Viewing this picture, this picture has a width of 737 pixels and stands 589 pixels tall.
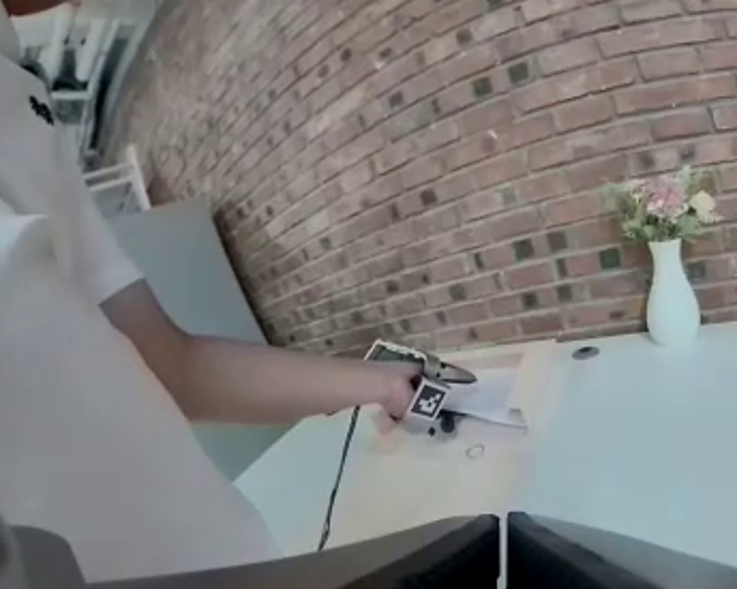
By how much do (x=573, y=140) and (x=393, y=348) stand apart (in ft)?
1.893

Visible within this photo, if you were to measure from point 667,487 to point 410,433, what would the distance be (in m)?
0.491

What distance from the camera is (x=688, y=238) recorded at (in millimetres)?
465

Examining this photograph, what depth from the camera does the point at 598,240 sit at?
1.972 feet

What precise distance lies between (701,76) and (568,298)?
58.9cm

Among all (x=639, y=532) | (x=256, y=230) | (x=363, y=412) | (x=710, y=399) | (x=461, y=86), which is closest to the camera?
(x=639, y=532)

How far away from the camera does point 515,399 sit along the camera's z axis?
48.9cm

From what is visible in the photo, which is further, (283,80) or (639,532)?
(283,80)

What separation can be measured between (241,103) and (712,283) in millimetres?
1572

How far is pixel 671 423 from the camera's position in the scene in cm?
30.9

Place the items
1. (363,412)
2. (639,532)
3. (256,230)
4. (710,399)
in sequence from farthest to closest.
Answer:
1. (256,230)
2. (363,412)
3. (710,399)
4. (639,532)

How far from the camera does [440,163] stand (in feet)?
2.614

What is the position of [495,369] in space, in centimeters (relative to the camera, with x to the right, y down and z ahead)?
(28.6, 17.1, 69.3)

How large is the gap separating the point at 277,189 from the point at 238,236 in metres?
0.339

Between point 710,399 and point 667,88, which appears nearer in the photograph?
point 710,399

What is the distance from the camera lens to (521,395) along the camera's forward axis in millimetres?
493

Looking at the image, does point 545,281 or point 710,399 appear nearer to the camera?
point 710,399

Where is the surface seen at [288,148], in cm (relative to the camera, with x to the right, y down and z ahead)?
(-28.0, -47.4, 110.7)

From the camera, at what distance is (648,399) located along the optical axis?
0.380 metres

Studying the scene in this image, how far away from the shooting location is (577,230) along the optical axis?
0.627 m

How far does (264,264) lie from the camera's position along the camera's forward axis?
1368 mm

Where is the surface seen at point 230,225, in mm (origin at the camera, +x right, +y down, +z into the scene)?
(-587, -290, 1442)

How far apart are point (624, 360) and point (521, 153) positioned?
52.2 cm
